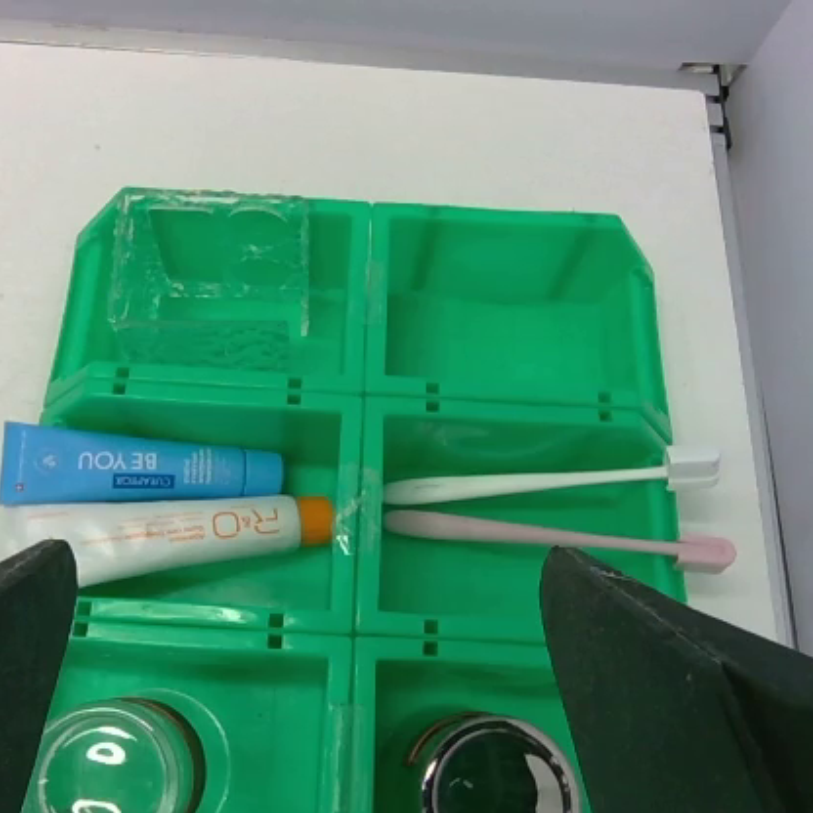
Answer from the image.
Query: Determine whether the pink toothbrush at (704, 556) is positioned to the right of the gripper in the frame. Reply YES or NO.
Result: YES
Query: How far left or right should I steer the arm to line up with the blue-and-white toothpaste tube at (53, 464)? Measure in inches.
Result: 5.4 in to the left
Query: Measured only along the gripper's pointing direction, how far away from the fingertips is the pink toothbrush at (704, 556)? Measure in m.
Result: 0.134 m
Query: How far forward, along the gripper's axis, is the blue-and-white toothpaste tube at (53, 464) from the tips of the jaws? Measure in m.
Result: 0.178 m
